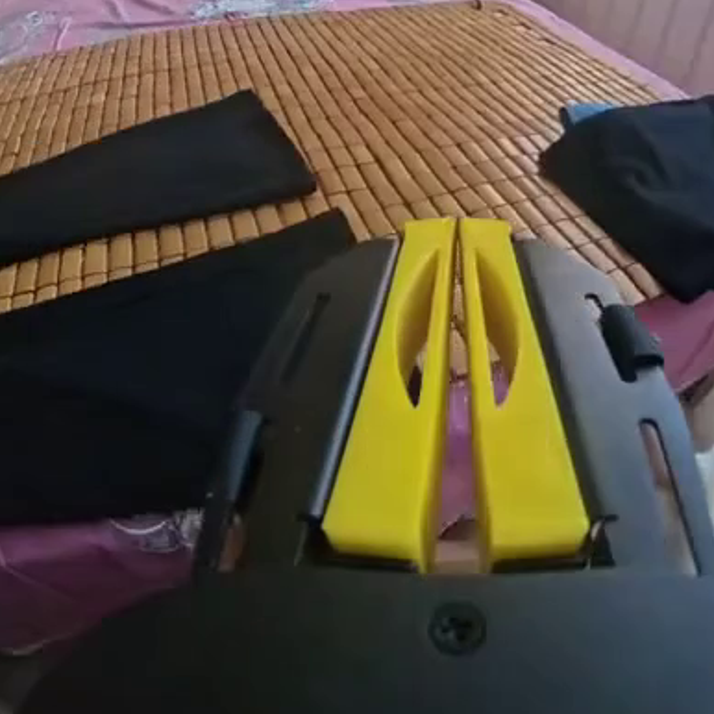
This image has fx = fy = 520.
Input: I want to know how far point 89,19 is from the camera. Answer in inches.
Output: 37.9 inches.
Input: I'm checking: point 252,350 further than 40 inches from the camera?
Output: No.
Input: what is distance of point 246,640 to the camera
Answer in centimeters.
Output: 5.5 centimeters.
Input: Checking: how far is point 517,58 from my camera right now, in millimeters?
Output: 805 millimeters.
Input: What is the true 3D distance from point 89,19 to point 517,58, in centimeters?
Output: 96.8 centimeters.
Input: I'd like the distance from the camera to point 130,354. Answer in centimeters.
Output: 42.9 centimeters.
